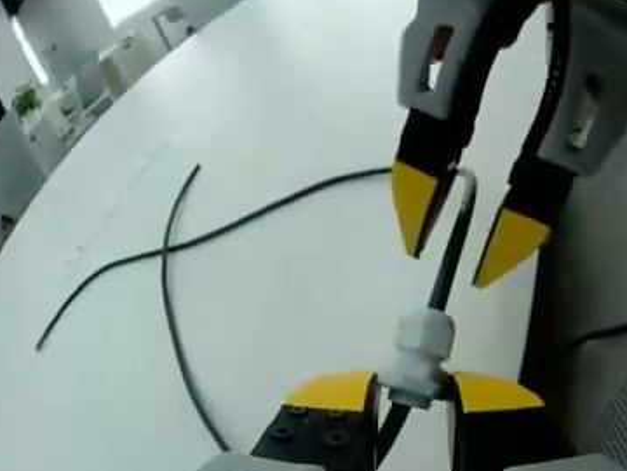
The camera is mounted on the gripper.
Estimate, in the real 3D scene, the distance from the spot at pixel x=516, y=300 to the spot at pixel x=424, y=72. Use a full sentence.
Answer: The 3D distance between the spot at pixel x=516, y=300 and the spot at pixel x=424, y=72 comes to 6.4 inches.
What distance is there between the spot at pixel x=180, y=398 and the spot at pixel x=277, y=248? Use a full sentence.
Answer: The real-world distance between the spot at pixel x=180, y=398 and the spot at pixel x=277, y=248 is approximately 6.2 inches.
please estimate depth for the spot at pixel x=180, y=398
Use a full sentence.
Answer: The camera is separated from the spot at pixel x=180, y=398 by 10.7 inches.
